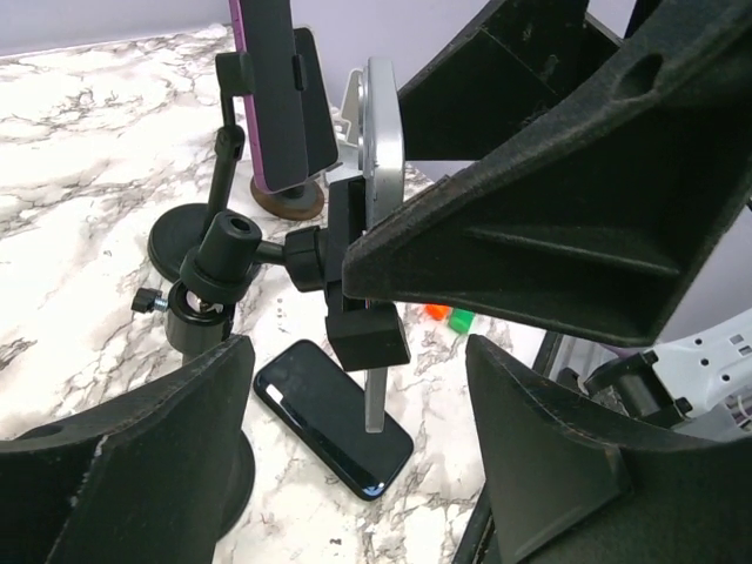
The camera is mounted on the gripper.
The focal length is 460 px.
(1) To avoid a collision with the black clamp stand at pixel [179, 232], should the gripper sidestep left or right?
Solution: Right
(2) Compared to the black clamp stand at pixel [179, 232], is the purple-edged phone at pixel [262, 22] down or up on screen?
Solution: Up
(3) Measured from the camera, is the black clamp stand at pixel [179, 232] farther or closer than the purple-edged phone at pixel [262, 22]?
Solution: Farther
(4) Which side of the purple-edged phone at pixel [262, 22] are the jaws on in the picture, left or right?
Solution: Right
